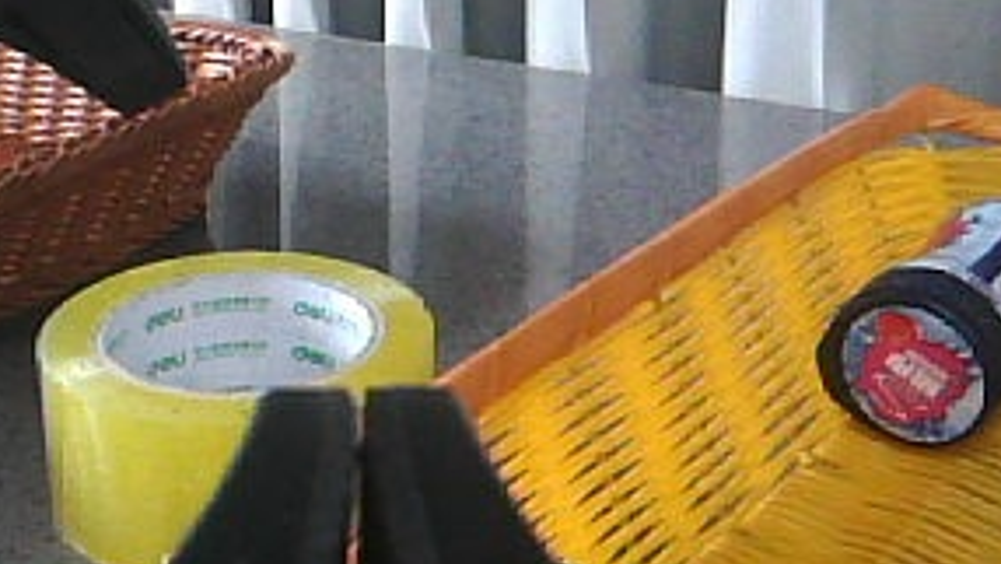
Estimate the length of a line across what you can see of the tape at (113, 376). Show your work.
Actual size ≈ 11.3 cm
Edges: (50, 481), (351, 264)
Size in the image = √((351 - 50)² + (481 - 264)²) = 371 px
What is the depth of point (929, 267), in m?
0.49
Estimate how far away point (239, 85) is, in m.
0.66
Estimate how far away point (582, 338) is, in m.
0.42
